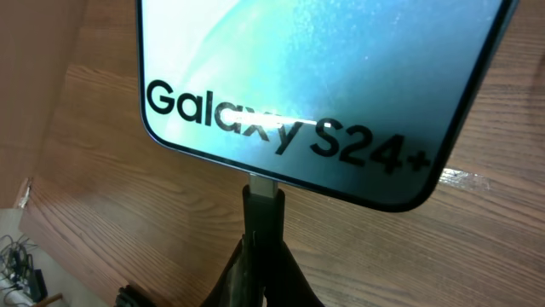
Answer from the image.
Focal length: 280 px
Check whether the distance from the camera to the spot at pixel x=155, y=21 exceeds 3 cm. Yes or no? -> Yes
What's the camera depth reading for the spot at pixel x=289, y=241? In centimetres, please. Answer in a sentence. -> The z-distance from the camera to the spot at pixel x=289, y=241 is 38.7 cm.
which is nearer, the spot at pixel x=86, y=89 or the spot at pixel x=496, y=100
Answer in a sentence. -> Comparing how far the spot at pixel x=86, y=89 and the spot at pixel x=496, y=100 are from the camera, the nearer is the spot at pixel x=496, y=100.
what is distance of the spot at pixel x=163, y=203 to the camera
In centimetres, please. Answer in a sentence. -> The camera sees the spot at pixel x=163, y=203 at a depth of 49.3 cm.
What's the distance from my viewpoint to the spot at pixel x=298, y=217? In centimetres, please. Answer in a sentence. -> The photo places the spot at pixel x=298, y=217 at a depth of 38.6 cm.
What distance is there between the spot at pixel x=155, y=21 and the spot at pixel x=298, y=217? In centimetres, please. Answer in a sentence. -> The vector from the spot at pixel x=155, y=21 to the spot at pixel x=298, y=217 has a length of 34.8 cm.
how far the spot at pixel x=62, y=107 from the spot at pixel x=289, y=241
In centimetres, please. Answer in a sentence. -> Between the spot at pixel x=62, y=107 and the spot at pixel x=289, y=241, the distance is 64.2 cm.
